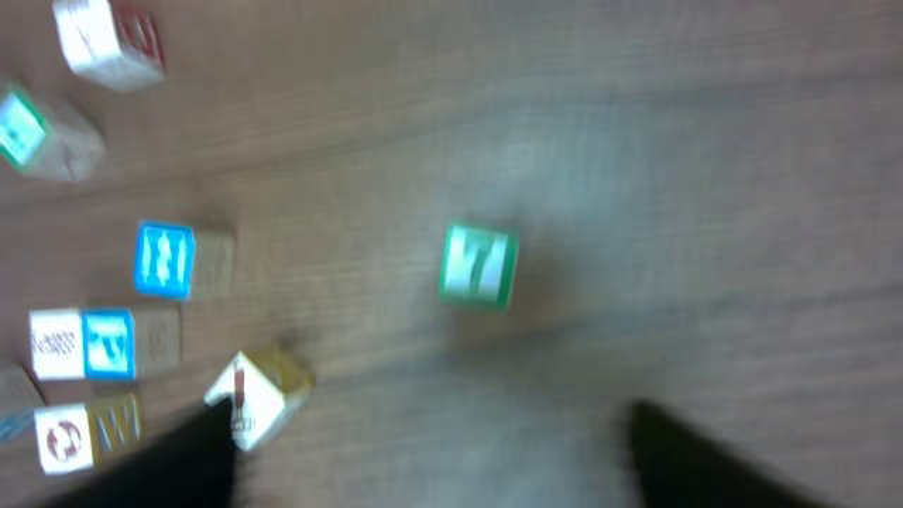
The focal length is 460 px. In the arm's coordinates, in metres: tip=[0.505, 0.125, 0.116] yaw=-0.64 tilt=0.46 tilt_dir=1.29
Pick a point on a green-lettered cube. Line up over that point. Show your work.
Green-lettered cube: at (481, 249)
Where the gripper would land: (492, 329)
Error right in the picture ≈ -0.001 m
Error up in the picture ≈ 0.037 m
Picture right, in the arm's axes = (cos(yaw), sin(yaw)) = (cos(-0.64), sin(-0.64)) = (0.802, -0.597)
Picture up, in the arm's axes = (-sin(yaw), cos(yaw)) = (0.597, 0.802)
Move = error right * picture right + error up * picture up = -0.001 * (0.802, -0.597) + 0.037 * (0.597, 0.802) = (0.021, 0.030) m
New position = tip + move = (0.505, 0.125) + (0.021, 0.030) = (0.526, 0.155) m
Length of the move = sqrt(0.021^2 + 0.030^2) = 0.037 m
Lined up already (within 0.02 m)? 0.037 >= 0.02, so no
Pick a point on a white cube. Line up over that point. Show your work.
White cube: at (107, 30)
Where the gripper would land: (492, 329)
Error right in the picture ≈ -0.184 m
Error up in the picture ≈ 0.141 m
Picture right, in the arm's axes = (cos(yaw), sin(yaw)) = (cos(-0.64), sin(-0.64)) = (0.802, -0.597)
Picture up, in the arm's axes = (-sin(yaw), cos(yaw)) = (0.597, 0.802)
Move = error right * picture right + error up * picture up = -0.184 * (0.802, -0.597) + 0.141 * (0.597, 0.802) = (-0.063, 0.223) m
New position = tip + move = (0.505, 0.125) + (-0.063, 0.223) = (0.442, 0.348) m
Length of the move = sqrt((-0.063)^2 + 0.223^2) = 0.232 m
Lined up already (within 0.02 m)? 0.232 >= 0.02, so no
